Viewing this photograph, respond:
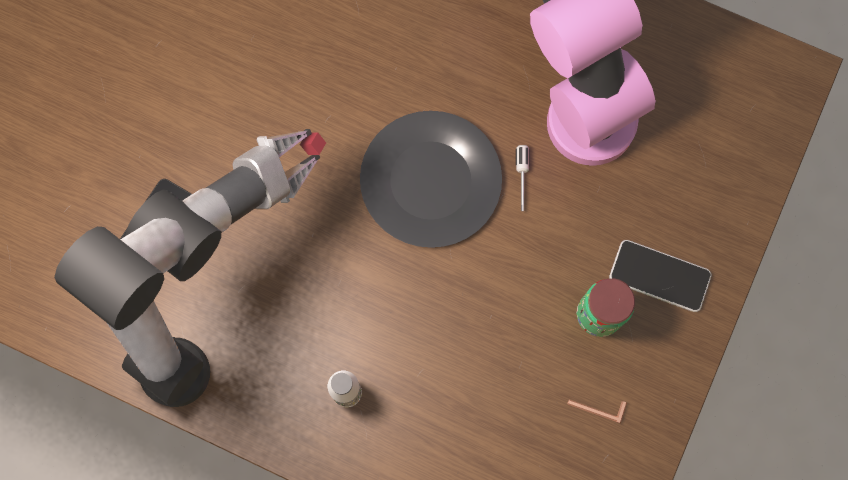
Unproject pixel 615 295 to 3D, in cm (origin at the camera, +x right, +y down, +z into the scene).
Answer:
(27.6, 8.0, 164.2)

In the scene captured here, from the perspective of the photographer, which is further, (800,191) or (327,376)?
(800,191)

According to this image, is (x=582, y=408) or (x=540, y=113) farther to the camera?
(x=540, y=113)

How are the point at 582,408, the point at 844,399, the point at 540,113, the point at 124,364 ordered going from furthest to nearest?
the point at 844,399
the point at 540,113
the point at 582,408
the point at 124,364

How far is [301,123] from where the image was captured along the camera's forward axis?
182.3 centimetres

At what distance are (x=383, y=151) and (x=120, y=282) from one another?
2.255 ft

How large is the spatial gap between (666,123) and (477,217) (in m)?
0.34

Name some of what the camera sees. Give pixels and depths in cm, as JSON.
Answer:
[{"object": "jar", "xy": [606, 307], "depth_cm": 163.8}, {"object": "bottle", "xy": [344, 388], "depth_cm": 159.7}]

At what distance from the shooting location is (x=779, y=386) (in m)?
2.59

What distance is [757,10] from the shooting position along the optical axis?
2798mm

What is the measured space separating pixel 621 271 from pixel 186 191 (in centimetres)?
69.0

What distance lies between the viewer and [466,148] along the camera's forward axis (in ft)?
5.93

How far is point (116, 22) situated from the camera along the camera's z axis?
1.86 m

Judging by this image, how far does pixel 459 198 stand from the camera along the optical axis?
1.79 meters

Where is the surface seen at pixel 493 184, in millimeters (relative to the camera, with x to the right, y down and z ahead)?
(109, -87, 1788)

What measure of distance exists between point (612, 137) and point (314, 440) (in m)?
0.66

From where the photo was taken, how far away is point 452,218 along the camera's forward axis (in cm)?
178.2

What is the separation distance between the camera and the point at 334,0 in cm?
187.2
